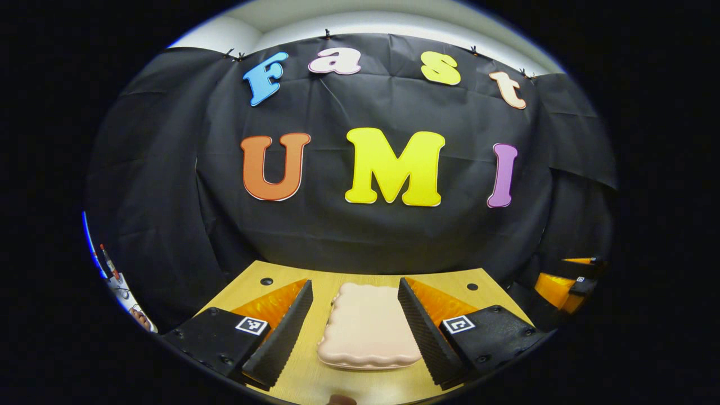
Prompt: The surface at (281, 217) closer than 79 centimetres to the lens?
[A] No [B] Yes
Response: B

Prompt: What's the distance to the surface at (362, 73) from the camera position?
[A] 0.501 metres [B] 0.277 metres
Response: A

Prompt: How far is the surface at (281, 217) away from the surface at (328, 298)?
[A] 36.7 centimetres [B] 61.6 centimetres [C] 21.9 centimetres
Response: A

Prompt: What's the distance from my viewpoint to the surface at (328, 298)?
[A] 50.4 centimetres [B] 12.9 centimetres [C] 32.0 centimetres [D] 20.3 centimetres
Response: A

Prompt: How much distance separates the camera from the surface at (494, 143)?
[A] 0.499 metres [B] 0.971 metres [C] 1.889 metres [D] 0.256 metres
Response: A

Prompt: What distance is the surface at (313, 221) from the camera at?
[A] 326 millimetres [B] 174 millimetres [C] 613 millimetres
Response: C

